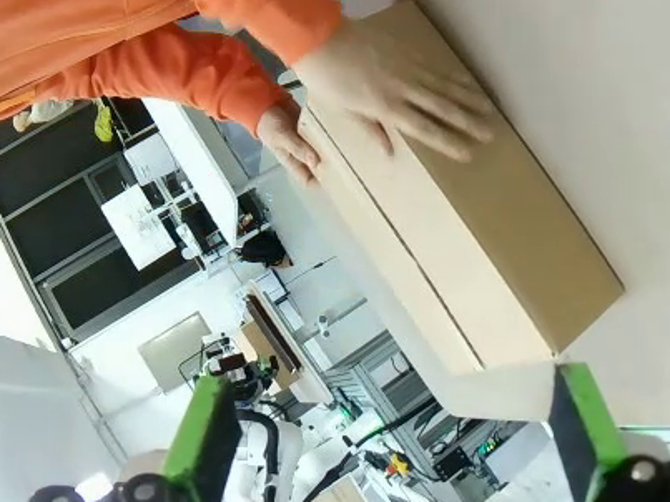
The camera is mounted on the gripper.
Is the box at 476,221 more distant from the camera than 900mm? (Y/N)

N

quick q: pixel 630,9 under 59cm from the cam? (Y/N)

Y

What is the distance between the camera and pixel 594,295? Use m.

It's about 0.502m away.

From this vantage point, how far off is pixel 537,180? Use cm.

About 52.0cm from the camera.

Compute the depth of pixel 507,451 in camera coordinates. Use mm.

The camera is 2334mm from pixel 507,451.

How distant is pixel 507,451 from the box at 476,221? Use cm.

Roughly 211.6cm in a straight line.

